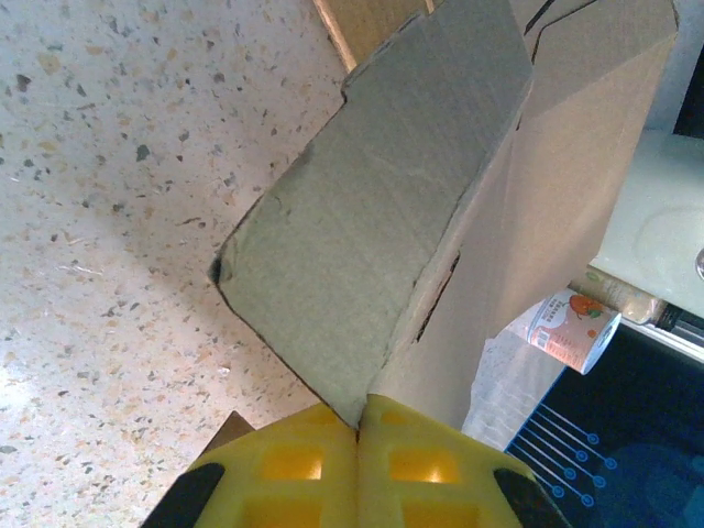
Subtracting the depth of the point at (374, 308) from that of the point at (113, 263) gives 3.4 centimetres.
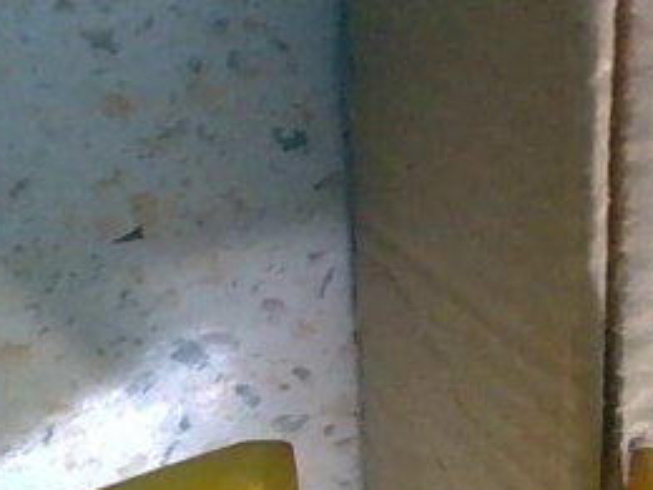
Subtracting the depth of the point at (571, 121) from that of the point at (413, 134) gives 2.0 centimetres.
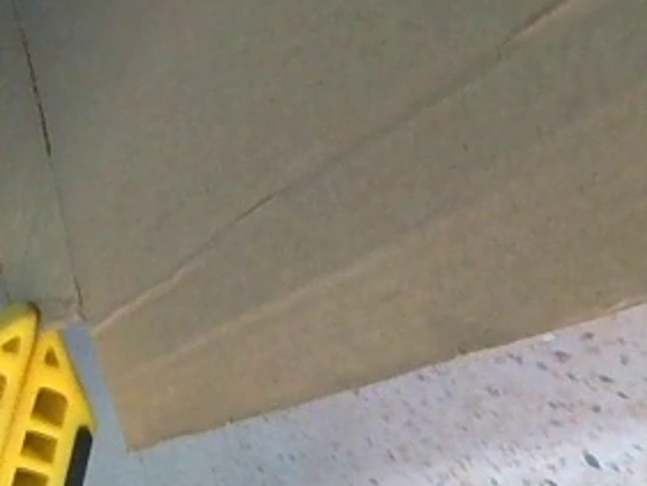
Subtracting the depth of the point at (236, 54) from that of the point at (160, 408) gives 3.0 centimetres.
